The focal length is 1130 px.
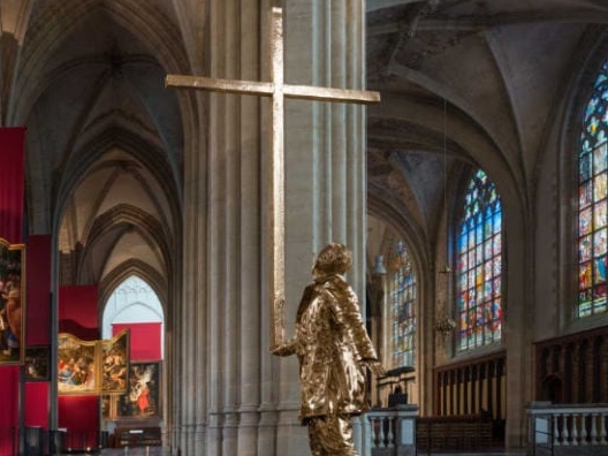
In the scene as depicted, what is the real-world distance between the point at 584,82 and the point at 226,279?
17522 mm

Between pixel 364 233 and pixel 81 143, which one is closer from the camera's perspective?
pixel 364 233

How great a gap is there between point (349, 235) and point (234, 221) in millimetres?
1810

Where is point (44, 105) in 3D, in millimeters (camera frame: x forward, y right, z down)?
(31607, -7287, -3446)

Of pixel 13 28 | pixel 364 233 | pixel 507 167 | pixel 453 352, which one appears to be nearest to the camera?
pixel 364 233

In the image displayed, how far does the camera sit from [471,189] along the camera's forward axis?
3743 cm

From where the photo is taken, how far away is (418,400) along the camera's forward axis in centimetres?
4149

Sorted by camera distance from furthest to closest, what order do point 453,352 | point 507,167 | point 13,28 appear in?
point 453,352, point 507,167, point 13,28

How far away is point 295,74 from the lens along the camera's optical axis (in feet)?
39.5

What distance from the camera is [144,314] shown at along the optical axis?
192 ft

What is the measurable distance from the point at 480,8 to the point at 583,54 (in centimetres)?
354

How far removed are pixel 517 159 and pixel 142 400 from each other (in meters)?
31.3

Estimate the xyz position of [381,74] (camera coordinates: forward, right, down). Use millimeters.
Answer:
(29109, 1975, -3916)

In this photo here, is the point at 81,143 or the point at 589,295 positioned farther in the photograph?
the point at 81,143

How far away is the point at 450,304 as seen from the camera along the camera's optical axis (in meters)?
38.8

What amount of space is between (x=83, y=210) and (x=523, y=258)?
18941 millimetres

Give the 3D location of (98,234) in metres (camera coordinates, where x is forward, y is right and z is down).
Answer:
(45.76, -8.35, 0.25)

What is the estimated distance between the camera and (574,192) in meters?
29.1

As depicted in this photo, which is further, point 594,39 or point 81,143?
point 81,143

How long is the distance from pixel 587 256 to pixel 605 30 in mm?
5396

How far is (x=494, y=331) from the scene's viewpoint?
115 ft

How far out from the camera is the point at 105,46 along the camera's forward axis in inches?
1158

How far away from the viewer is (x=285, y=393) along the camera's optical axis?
11633 mm
